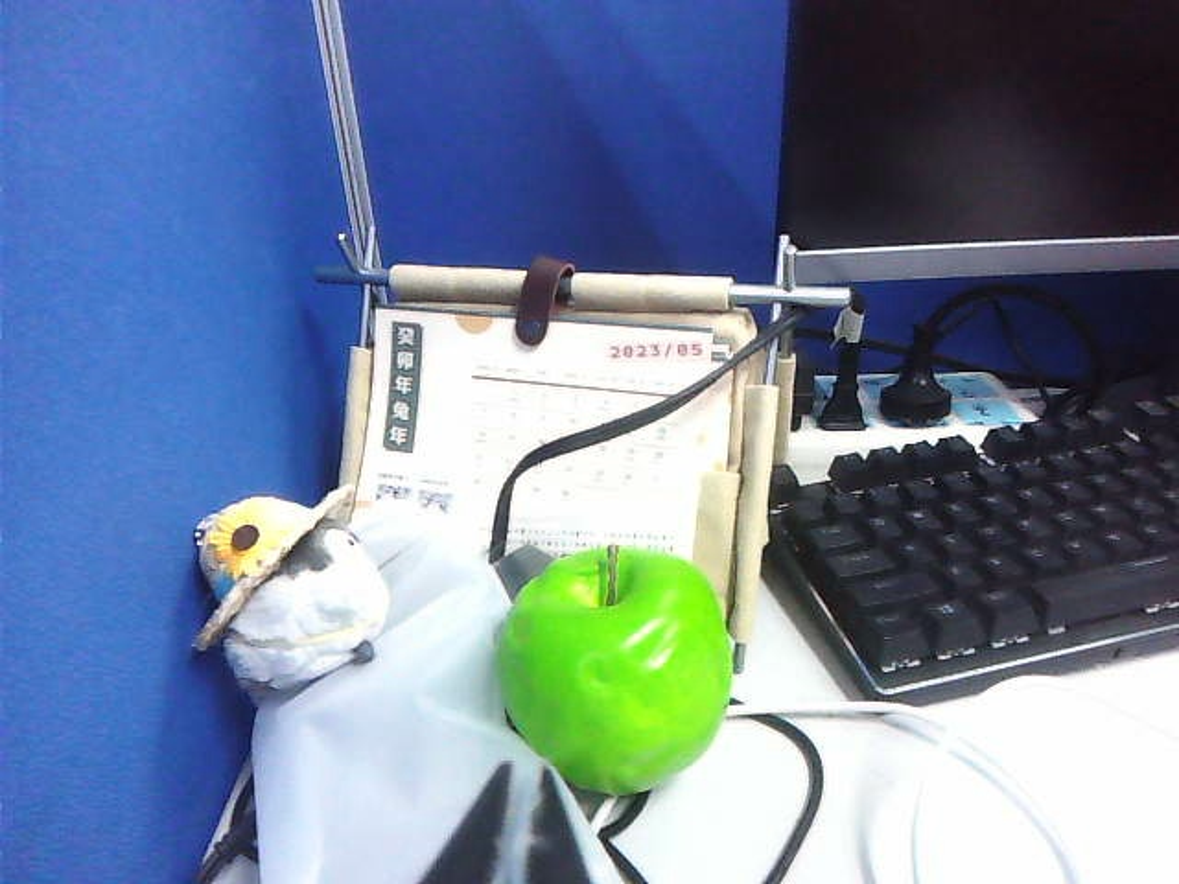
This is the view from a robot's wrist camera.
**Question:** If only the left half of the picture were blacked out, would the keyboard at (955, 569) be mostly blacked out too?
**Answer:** no

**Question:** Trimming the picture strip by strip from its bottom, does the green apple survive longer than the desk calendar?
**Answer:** no

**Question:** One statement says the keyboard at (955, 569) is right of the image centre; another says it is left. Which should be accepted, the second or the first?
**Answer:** the first

